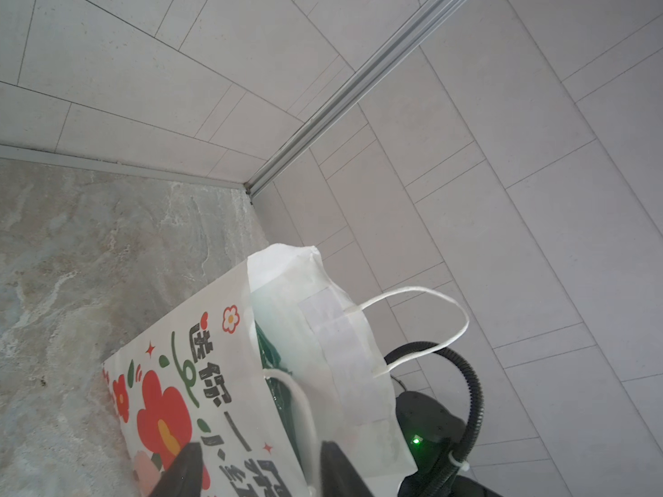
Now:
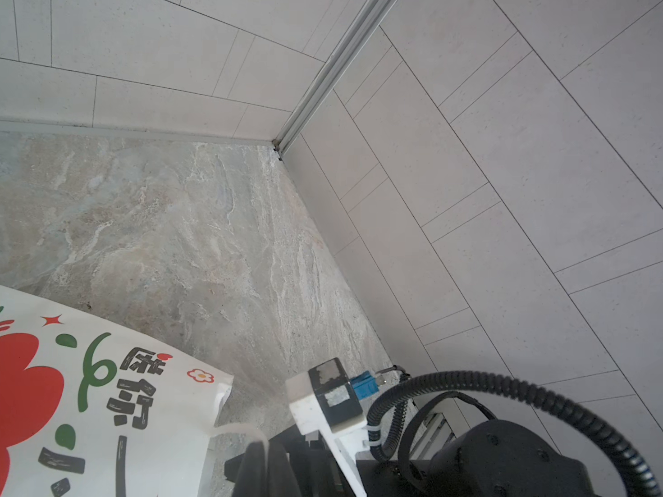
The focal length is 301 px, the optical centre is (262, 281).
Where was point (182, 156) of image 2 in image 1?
[157, 195]
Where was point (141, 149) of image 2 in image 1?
[112, 185]
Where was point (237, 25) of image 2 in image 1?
[232, 79]
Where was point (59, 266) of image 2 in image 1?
[6, 330]
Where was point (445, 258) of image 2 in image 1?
[403, 322]
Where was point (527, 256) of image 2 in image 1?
[471, 330]
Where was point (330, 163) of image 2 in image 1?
[301, 216]
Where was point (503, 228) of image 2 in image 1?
[454, 303]
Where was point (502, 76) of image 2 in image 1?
[460, 174]
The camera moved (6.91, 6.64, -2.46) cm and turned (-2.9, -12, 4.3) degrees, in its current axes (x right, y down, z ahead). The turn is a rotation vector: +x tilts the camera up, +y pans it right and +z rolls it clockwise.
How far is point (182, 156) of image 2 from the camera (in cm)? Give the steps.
Match in image 1: (157, 195)
Lens distortion: small, but non-square pixels can throw off triangulation
Estimated depth ≈ 57.7 cm
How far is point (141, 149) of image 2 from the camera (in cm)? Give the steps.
Match in image 1: (112, 185)
Lens distortion: small, but non-square pixels can throw off triangulation
Estimated depth ≈ 53.1 cm
